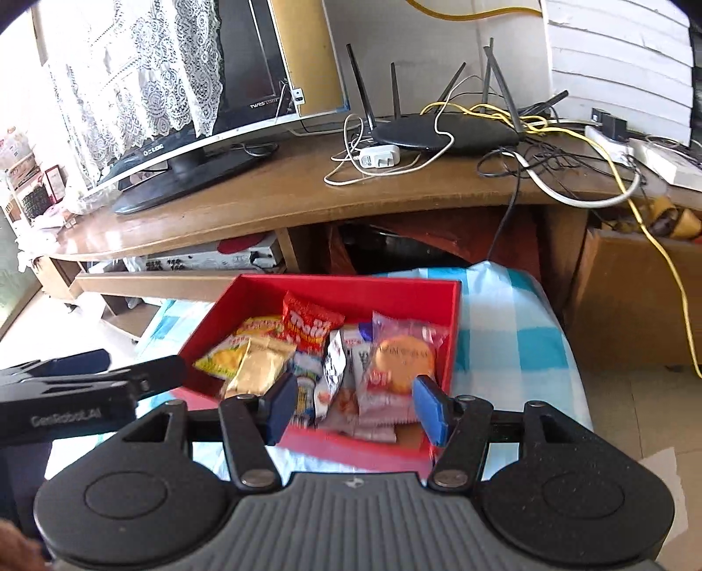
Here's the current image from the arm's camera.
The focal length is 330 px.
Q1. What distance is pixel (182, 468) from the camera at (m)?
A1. 0.053 meters, roughly.

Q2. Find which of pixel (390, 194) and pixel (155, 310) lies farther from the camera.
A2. My answer is pixel (155, 310).

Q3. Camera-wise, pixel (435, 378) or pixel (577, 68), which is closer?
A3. It's pixel (435, 378).

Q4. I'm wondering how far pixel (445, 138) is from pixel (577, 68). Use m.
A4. My estimate is 0.374 meters.

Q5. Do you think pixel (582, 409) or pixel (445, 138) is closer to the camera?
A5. Should be pixel (582, 409).

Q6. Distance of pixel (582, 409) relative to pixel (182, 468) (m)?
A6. Straight line: 0.321 meters.

